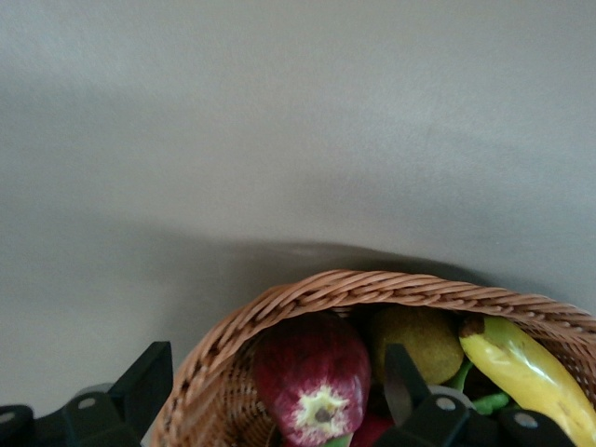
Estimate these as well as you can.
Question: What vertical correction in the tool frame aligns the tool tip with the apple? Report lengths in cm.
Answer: down by 2.4

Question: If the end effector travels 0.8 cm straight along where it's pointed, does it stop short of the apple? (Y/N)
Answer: Y.

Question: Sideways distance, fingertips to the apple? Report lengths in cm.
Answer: right by 1.6

